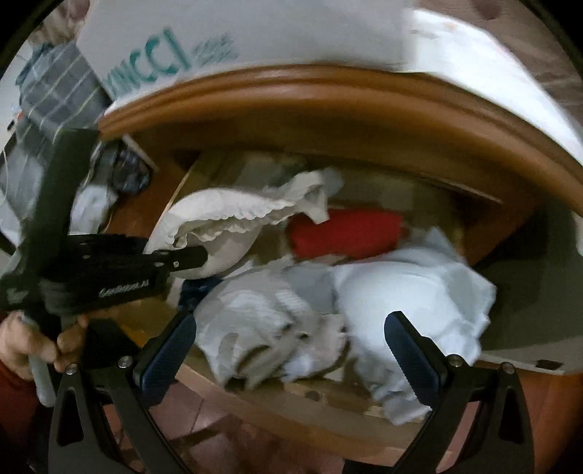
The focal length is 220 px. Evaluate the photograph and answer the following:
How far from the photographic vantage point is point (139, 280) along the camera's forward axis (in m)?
0.118

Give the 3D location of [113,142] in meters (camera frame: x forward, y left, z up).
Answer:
(0.625, 0.711, 0.424)

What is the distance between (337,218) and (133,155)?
977 mm

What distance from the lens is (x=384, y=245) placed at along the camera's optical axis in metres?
0.222

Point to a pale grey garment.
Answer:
[254, 321]

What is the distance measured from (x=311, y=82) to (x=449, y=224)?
0.845ft

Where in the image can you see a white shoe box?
(226, 37)

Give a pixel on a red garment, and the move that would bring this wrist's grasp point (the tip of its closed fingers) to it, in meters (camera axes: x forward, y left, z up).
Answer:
[346, 233], offset (0.098, -0.057, 0.051)

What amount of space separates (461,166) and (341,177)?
8.57 inches

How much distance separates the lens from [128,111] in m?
0.130

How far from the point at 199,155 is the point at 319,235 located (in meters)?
0.222

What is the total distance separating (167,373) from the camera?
0.072 metres

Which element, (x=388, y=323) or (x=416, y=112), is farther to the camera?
(x=388, y=323)

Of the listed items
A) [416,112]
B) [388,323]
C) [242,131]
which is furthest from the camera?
[242,131]

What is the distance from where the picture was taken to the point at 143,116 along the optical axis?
0.408ft

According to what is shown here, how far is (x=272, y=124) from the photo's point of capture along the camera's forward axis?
135 mm

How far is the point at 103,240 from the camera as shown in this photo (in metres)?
0.146

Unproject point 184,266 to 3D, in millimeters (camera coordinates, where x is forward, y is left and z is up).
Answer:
(174, 89, -16)

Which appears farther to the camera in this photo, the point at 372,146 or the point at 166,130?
the point at 166,130

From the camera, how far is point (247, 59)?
0.081 meters
